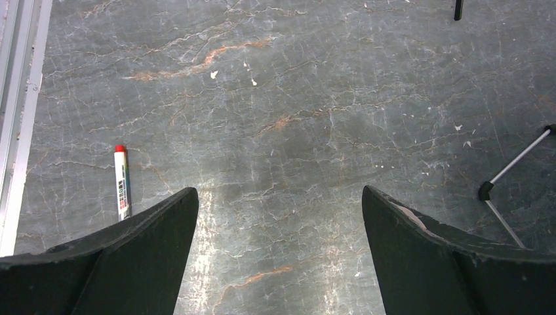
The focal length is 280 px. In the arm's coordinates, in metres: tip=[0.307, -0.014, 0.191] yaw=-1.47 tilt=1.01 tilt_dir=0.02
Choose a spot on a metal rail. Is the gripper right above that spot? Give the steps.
Metal rail: pixel (20, 98)
Where the gripper would land: (262, 194)
Offset right in the picture ~ -0.261 m
Offset up in the picture ~ 0.105 m
Picture right, in the arm's axes = (cos(yaw), sin(yaw)) = (cos(-1.47), sin(-1.47)) = (0.101, -0.995)
Picture up, in the arm's axes = (-sin(yaw), cos(yaw)) = (0.995, 0.101)
Move = offset right * picture right + offset up * picture up = -0.261 * (0.101, -0.995) + 0.105 * (0.995, 0.101) = (0.078, 0.270) m
Target = tip + move = (0.307, -0.014) + (0.078, 0.270) = (0.385, 0.256) m
Length of the move = sqrt(0.078**2 + 0.270**2) = 0.281 m
Lined up (within 0.02 m)? 0.281 >= 0.02, so no
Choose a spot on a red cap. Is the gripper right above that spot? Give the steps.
Red cap: pixel (119, 149)
Where the gripper would land: (262, 194)
Offset right in the picture ~ -0.154 m
Offset up in the picture ~ 0.050 m
Picture right, in the arm's axes = (cos(yaw), sin(yaw)) = (cos(-1.47), sin(-1.47)) = (0.101, -0.995)
Picture up, in the arm's axes = (-sin(yaw), cos(yaw)) = (0.995, 0.101)
Move = offset right * picture right + offset up * picture up = -0.154 * (0.101, -0.995) + 0.050 * (0.995, 0.101) = (0.034, 0.158) m
Target = tip + move = (0.307, -0.014) + (0.034, 0.158) = (0.341, 0.144) m
Length of the move = sqrt(0.034**2 + 0.158**2) = 0.162 m
Lined up (within 0.02 m)? 0.162 >= 0.02, so no
